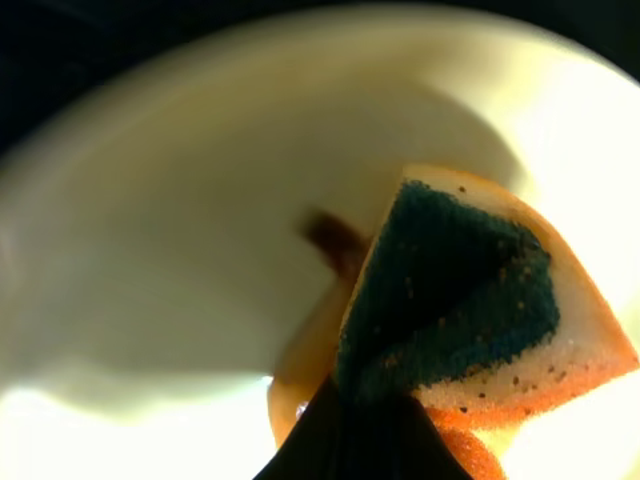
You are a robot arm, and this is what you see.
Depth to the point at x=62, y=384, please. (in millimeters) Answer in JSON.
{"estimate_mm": 92}
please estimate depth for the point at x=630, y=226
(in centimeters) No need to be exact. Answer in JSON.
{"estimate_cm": 11}
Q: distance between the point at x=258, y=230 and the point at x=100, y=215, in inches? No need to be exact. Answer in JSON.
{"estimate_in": 1}
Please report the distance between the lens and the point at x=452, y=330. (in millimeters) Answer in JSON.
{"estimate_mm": 80}
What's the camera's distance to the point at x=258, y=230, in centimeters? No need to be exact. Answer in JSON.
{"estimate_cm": 9}
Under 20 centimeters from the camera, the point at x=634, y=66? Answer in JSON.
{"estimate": true}
